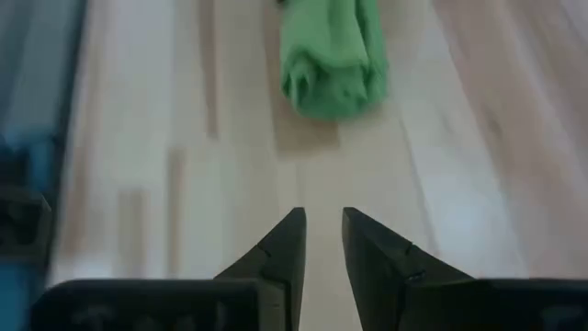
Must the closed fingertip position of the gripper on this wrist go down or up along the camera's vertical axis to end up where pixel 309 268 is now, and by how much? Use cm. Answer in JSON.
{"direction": "down", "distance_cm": 4.5}

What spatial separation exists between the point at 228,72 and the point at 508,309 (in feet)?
0.80

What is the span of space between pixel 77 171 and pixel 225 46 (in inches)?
6.32

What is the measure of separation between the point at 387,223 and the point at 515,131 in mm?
101

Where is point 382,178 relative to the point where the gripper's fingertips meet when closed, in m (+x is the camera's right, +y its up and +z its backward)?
(0.047, 0.011, -0.085)

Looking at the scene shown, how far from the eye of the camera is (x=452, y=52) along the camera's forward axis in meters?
0.21

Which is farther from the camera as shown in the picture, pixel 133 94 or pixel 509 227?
pixel 133 94

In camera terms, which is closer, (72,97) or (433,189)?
(433,189)

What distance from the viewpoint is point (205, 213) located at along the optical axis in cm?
21.2

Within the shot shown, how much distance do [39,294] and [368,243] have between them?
10.04 inches

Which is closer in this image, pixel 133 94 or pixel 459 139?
pixel 459 139

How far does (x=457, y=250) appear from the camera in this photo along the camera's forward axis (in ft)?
0.57

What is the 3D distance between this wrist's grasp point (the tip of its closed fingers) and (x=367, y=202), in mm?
91

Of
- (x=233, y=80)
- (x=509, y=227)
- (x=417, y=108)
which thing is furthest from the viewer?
(x=233, y=80)

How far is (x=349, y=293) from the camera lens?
0.18 m

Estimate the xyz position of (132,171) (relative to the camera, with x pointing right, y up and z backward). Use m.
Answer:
(-0.128, -0.004, -0.233)

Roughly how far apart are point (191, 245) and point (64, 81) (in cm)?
21.4

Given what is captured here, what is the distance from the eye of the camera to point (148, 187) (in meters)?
0.23

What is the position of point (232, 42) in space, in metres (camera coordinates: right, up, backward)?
(-0.053, 0.106, -0.253)

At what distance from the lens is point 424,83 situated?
0.684ft

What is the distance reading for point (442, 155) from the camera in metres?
0.19

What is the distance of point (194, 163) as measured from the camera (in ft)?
0.74

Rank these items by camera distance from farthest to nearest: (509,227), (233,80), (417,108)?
1. (233,80)
2. (417,108)
3. (509,227)

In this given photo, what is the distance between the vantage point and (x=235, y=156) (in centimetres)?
22.0

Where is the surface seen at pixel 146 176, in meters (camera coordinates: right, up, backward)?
(-0.115, -0.007, -0.230)

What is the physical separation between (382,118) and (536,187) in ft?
0.33

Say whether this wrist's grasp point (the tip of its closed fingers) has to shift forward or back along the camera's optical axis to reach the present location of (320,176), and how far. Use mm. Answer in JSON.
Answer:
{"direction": "forward", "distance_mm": 94}
